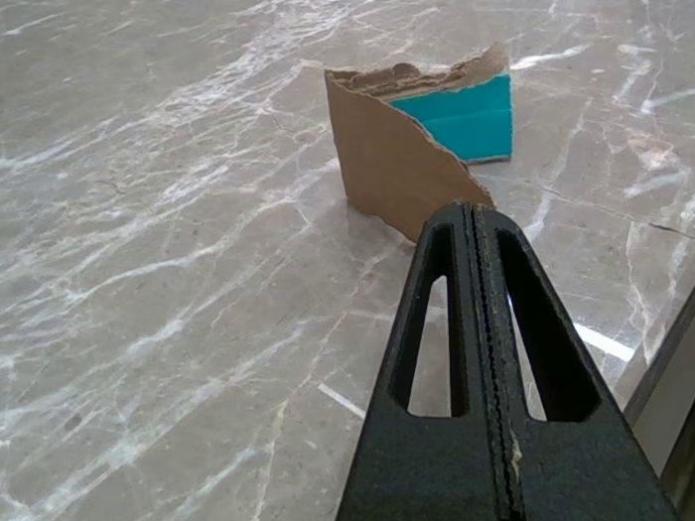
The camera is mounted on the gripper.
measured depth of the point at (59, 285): 196 mm
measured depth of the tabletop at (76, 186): 237 mm
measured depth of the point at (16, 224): 222 mm
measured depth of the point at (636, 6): 314 mm
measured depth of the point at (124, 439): 152 mm
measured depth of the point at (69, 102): 290 mm
